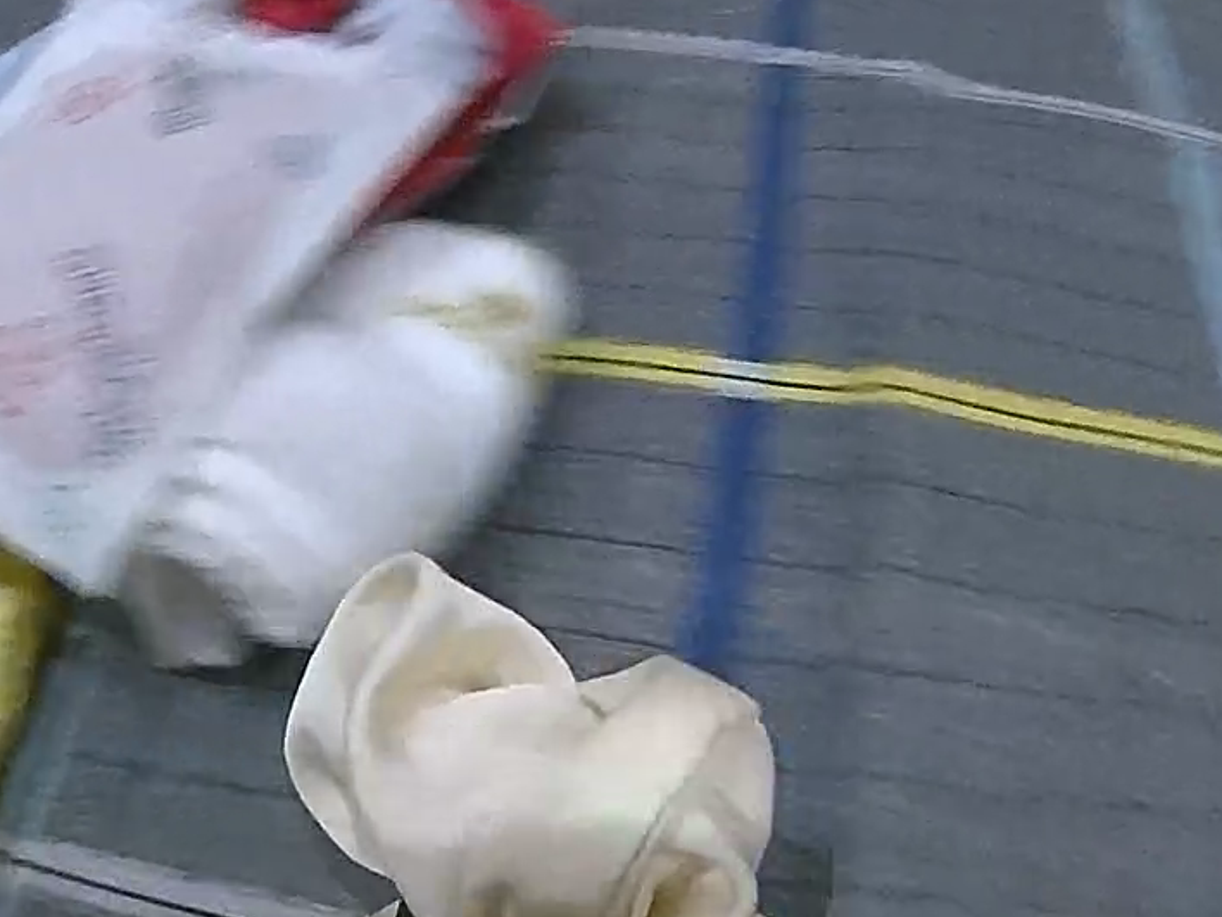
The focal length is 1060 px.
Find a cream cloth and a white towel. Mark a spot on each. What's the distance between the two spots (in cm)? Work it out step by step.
Cream cloth: at (568, 829), depth: about 9.3 cm
White towel: at (377, 425), depth: about 14.1 cm
Gap in the image plane: about 5.1 cm
Depth gap = 14.1 - 9.3 = 4.8 cm
Distance = sqrt(gap in the image plane^2 + depth gap^2) = sqrt(5.1^2 + 4.8^2) = 7.0 cm
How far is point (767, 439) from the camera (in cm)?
17.7
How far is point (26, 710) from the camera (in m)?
0.16
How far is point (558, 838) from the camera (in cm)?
9.2
